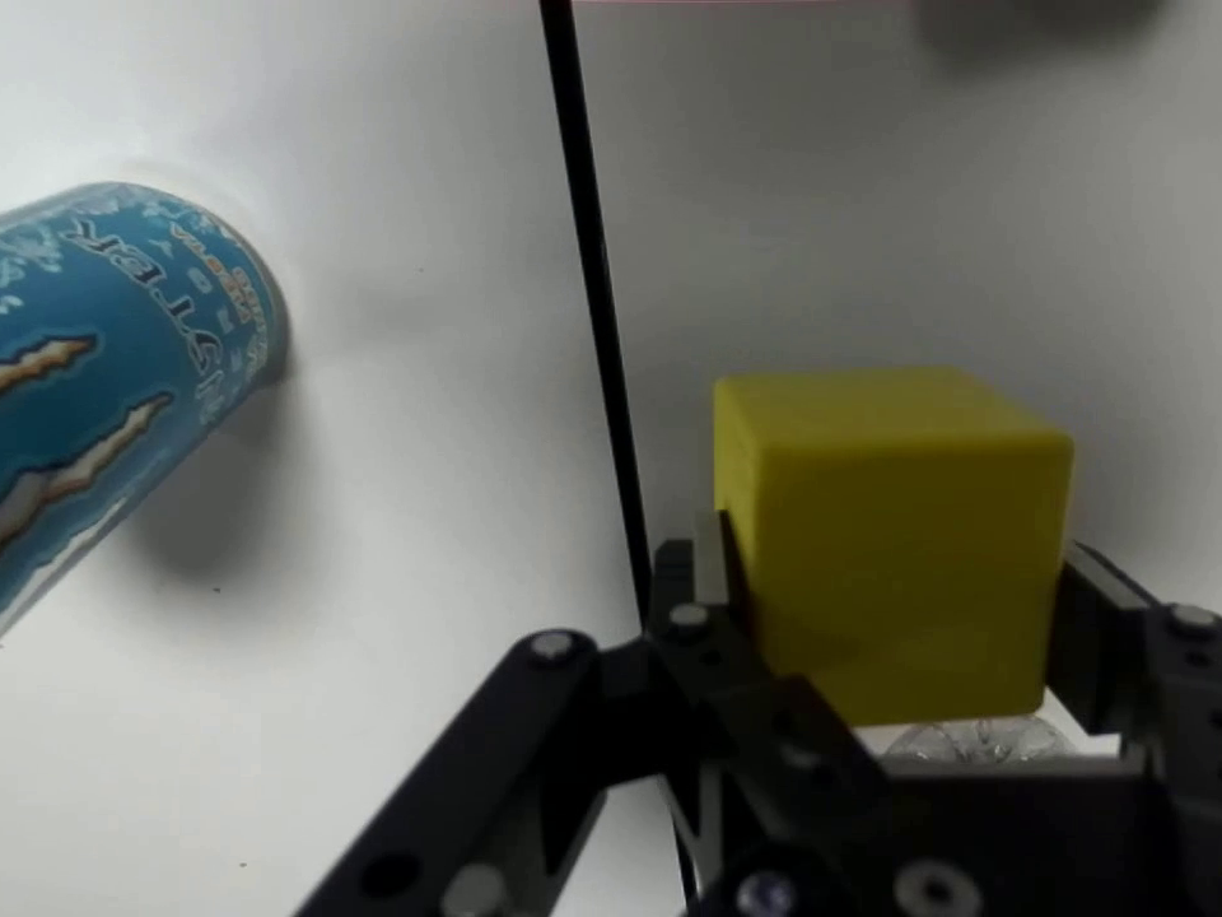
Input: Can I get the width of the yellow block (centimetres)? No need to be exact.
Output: about 5 cm
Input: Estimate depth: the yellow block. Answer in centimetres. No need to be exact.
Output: about 14 cm
